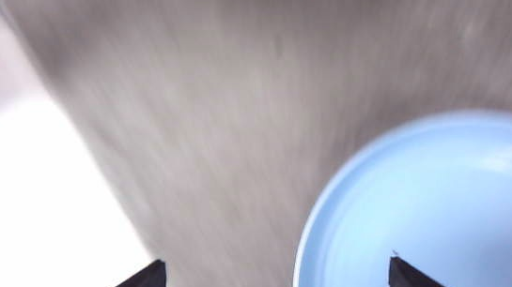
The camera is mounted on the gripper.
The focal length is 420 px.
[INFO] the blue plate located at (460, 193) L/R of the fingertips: Right
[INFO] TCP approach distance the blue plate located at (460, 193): 0.122 metres
